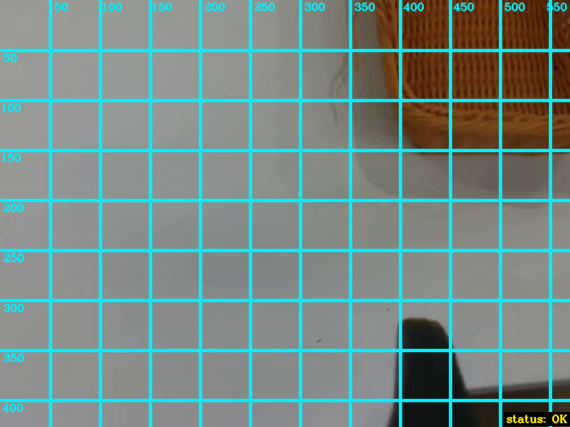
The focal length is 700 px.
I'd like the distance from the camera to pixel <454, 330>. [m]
Around 0.494 m.
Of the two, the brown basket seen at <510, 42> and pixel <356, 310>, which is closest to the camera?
Pixel <356, 310>.
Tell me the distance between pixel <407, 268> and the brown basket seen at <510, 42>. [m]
Around 0.229 m.
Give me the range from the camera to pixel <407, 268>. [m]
Around 0.514 m.
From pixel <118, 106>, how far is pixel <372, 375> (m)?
Around 0.290 m.
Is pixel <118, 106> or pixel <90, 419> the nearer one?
Pixel <90, 419>.
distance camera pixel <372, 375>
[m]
Around 0.477 m.
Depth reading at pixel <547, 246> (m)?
Around 0.526 m.
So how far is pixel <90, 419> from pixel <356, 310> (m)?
Around 0.189 m.
